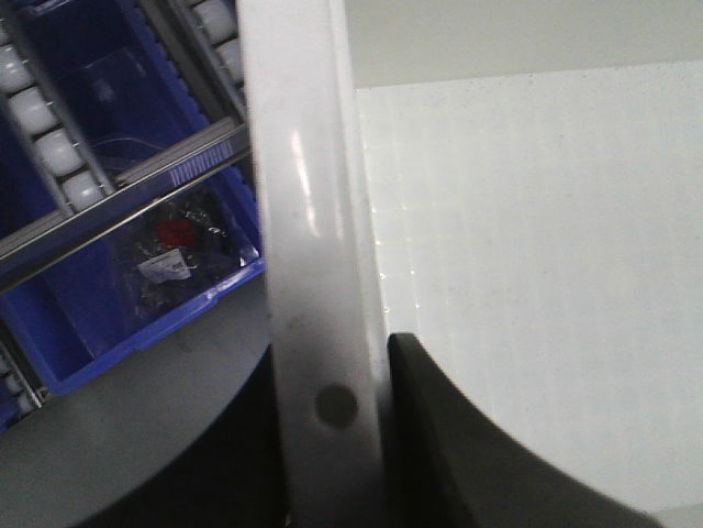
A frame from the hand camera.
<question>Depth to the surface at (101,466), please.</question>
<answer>0.97 m</answer>
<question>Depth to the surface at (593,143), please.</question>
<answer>0.32 m</answer>
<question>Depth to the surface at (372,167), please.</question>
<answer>0.30 m</answer>
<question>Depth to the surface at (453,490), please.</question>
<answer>0.07 m</answer>
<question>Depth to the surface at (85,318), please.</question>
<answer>0.93 m</answer>
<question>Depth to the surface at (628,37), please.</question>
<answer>0.29 m</answer>
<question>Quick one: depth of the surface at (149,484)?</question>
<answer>0.07 m</answer>
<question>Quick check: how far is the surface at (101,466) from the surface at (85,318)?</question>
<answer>0.27 m</answer>
